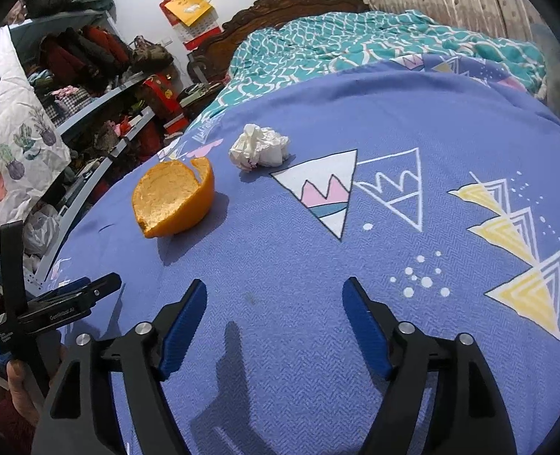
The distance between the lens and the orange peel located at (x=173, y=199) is 7.3 inches.
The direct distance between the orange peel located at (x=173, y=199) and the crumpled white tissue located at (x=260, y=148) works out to 3.8 inches.
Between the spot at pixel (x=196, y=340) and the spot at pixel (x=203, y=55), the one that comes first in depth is the spot at pixel (x=196, y=340).
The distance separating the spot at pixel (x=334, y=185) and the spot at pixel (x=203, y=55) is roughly 86.6 inches.
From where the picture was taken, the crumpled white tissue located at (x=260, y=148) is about 8.5 inches away.
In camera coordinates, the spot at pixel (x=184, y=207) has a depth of 7.1 inches.
